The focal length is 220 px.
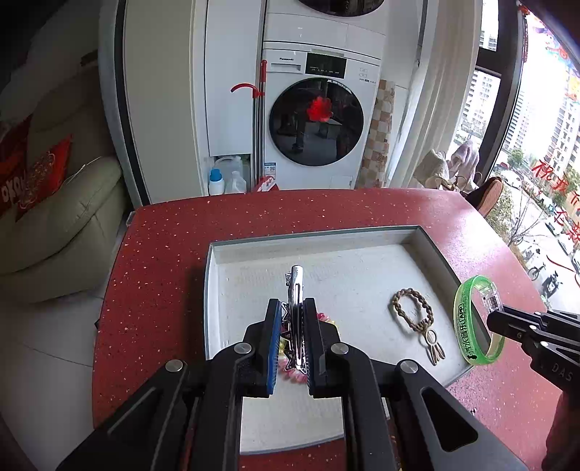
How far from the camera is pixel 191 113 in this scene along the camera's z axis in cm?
63.0

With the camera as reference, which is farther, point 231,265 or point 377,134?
point 377,134

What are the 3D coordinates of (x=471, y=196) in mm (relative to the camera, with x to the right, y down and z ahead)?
(721, -206, 670)

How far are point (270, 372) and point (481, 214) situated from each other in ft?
3.24

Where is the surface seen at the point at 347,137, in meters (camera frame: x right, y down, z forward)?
(0.298, -0.605, 1.093)

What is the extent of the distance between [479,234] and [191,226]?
0.57 meters

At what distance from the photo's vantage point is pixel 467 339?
0.365 feet

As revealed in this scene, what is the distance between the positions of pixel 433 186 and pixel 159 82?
1096 mm

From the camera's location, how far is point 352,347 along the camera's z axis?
7.9 centimetres

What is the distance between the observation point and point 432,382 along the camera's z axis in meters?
0.05

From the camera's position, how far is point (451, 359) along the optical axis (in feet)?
0.61

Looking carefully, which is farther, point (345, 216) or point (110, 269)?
point (110, 269)

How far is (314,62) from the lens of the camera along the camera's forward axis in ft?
2.52

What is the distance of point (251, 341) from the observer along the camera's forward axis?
0.09 m

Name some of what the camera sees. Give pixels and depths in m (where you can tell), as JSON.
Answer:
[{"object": "silver hair clip", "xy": [296, 308], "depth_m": 0.126}, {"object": "green bangle", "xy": [467, 319]}, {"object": "white washing machine", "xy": [319, 112], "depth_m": 0.969}, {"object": "grey tray", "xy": [435, 261], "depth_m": 0.268}, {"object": "red speckled table", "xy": [163, 272], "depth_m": 0.251}, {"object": "brown braided bracelet", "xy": [413, 308]}]

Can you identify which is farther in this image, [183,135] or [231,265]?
[183,135]

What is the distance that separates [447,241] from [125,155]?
1.08 meters

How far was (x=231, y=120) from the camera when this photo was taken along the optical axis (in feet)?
3.12
